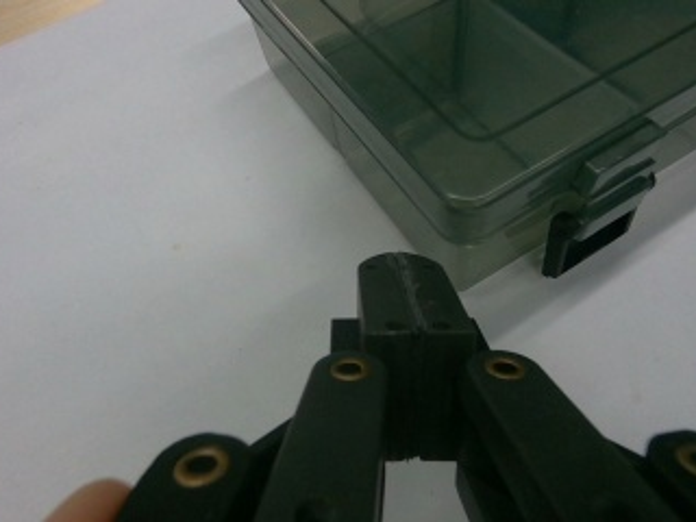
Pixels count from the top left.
Of the two, the spot at (307,242) and the spot at (686,344), which one is farther back?
A) the spot at (686,344) B) the spot at (307,242)
Answer: B
How much distance separates the camera from the spot at (331,190)?
A) 76.7 cm B) 15.9 cm C) 34.9 cm D) 168.6 cm
Answer: B
How far back from the lens is the spot at (355,494)?
A) 3.1 cm B) 4.9 cm
Answer: B
distance from camera to the spot at (455,390)?
A) 15.5 cm B) 31.5 cm C) 7.6 cm
Answer: C
Can you tell how far the spot at (449,496) is from the camera?
A) 10.4 cm B) 5.2 cm
Answer: A
What is the true 3D distance from the spot at (307,242) to the spot at (355,494)?
A) 22.3 cm B) 10.6 cm
Answer: B
Quick one: depth of the spot at (179,61)?
A) 67.5 cm B) 37.2 cm C) 20.5 cm D) 11.3 cm
Answer: C
how far apart the spot at (449,496) and the spot at (179,61)
A) 19.7 cm B) 42.2 cm C) 194.2 cm D) 90.5 cm
Answer: A
